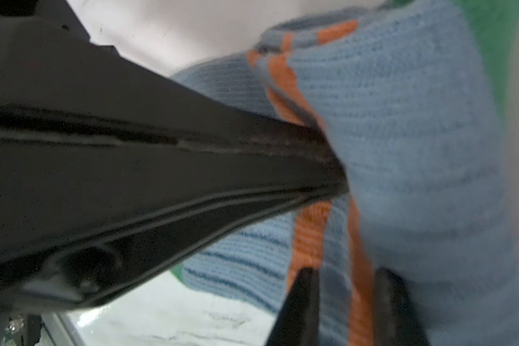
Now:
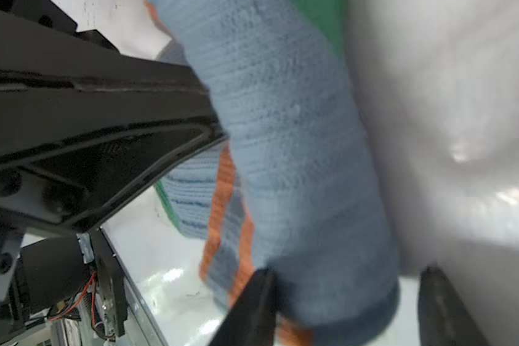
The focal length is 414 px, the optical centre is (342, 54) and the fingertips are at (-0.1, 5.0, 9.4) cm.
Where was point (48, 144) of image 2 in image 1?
[143, 219]
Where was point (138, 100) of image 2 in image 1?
[251, 165]
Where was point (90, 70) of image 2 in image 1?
[188, 121]
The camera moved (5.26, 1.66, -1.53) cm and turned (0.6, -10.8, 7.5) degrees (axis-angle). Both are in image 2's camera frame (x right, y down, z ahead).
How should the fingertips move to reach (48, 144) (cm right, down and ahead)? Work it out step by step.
Match in image 1: (143, 219)
Lens distortion: small
Without the rotation = (143, 219) rotated by (-0.6, 10.8, -7.5) degrees = (253, 232)
Parallax in x = 253 - 48 = 205 px
Pixels from centre = 253 - 342 = -89 px
Depth = (focal length * move right - pixels from centre * move ahead) / parallax = (414 * 5.26 - (-89) * (-1.53)) / 205 = (2177.64 - 136.17) / 205 = 2041.47 / 205 = 10.0 cm
Right of the camera ≈ -7.0 cm
Down from the camera ≈ 2.0 cm
From the fingertips = (right, down, depth) - fingertips = (-7.0, 2.0, 10.0) - (-0.1, 5.0, 9.4) = (-6.9, -3.0, 0.6) cm
If I closed now, would that point be between the fingertips? no
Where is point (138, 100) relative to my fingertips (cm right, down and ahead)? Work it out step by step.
Match in image 1: (251, 165)
Lens distortion: small
Without the rotation = (251, 165) rotated by (-0.6, 10.8, -7.5) degrees = (345, 173)
Parallax in x = 345 - 138 = 207 px
Pixels from centre = 345 - 342 = 3 px
Depth = (focal length * move right - pixels from centre * move ahead) / parallax = (414 * 5.26 - 3 * (-1.53)) / 207 = (2177.64 - (-4.59)) / 207 = 2182.23 / 207 = 10.5 cm
Right of the camera = (x - centre x) * depth / focal length = (138 - 342) * 10.5 / 414 = -5.2 cm
Down from the camera = (y - centre y) * depth / focal length = (100 - 54) * 10.5 / 414 = 1.2 cm
From the fingertips = (right, down, depth) - fingertips = (-5.2, 1.2, 10.5) - (-0.1, 5.0, 9.4) = (-5.1, -3.8, 1.1) cm
If I closed now, would that point be between the fingertips? no
